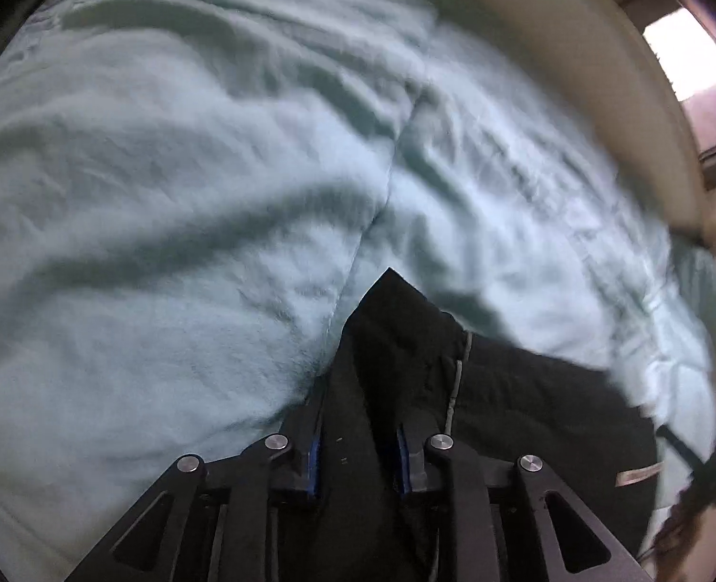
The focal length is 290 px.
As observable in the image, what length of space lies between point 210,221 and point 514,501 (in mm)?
146

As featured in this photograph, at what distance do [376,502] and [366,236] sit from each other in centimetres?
11.6

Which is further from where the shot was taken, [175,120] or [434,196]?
[434,196]

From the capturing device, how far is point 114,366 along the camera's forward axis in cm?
8.2

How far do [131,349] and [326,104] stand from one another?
157mm

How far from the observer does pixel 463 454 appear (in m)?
0.07

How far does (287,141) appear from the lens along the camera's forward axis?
131 mm

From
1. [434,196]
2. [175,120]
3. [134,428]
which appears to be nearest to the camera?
[134,428]

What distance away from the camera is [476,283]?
6.63 inches

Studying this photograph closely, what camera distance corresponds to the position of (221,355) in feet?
0.34

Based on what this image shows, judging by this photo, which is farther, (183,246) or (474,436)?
(474,436)

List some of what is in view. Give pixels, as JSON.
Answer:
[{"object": "dark garment", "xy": [510, 402]}]

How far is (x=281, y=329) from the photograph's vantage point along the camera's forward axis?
0.385ft

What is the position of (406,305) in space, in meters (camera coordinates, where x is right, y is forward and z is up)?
(0.022, 0.131, -0.007)

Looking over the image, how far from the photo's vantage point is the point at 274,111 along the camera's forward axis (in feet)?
0.43

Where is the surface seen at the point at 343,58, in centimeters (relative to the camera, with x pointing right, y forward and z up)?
(-1.0, 15.5, 16.1)

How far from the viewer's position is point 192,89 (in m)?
0.11

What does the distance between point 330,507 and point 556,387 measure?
0.17m
